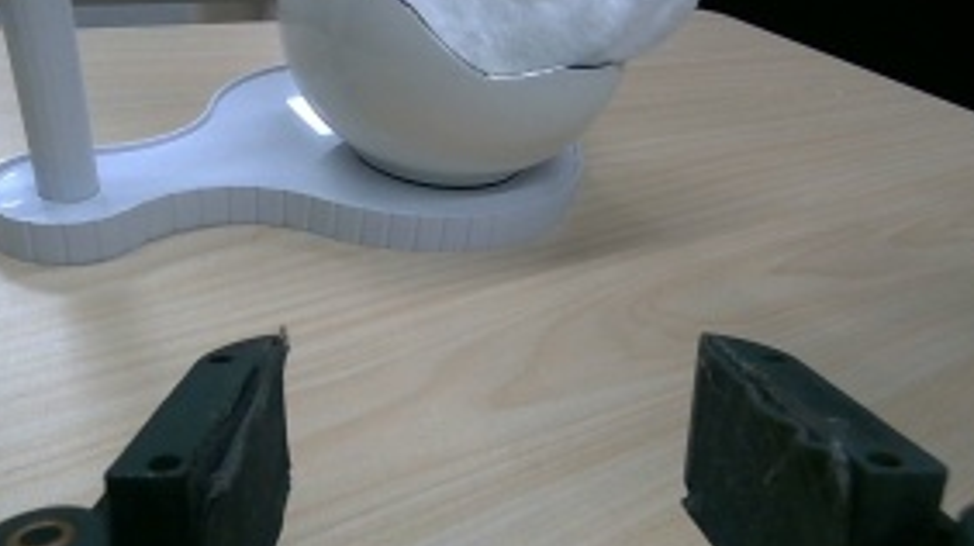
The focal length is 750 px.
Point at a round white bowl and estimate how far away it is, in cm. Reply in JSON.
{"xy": [443, 95], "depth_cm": 24.7}
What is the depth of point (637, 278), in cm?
28.9
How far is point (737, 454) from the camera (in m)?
0.089
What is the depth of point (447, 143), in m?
0.263
